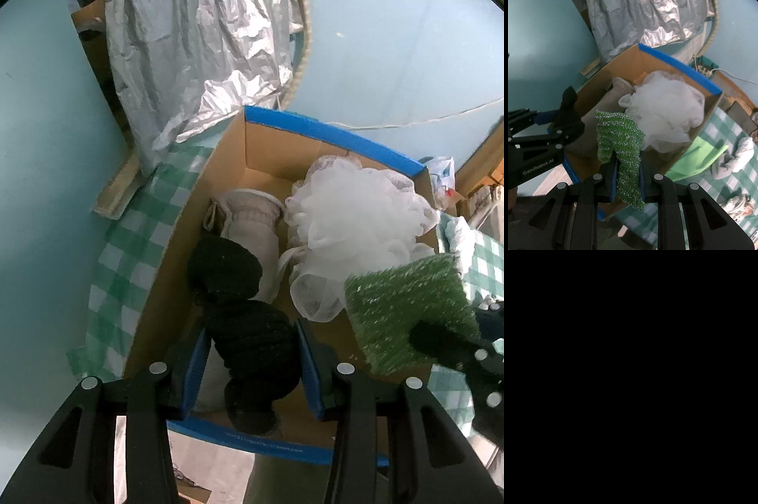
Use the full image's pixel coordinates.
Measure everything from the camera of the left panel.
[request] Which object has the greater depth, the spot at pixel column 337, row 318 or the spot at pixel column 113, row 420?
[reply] spot at pixel column 337, row 318
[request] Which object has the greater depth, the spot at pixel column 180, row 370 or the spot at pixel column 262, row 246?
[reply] spot at pixel column 262, row 246
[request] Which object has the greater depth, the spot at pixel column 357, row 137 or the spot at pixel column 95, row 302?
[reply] spot at pixel column 95, row 302
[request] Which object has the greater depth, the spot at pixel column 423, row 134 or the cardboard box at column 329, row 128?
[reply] spot at pixel column 423, row 134
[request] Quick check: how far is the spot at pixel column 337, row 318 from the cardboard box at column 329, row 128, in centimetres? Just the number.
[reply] 20.8
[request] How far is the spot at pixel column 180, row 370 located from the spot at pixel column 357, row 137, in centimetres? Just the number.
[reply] 25.8
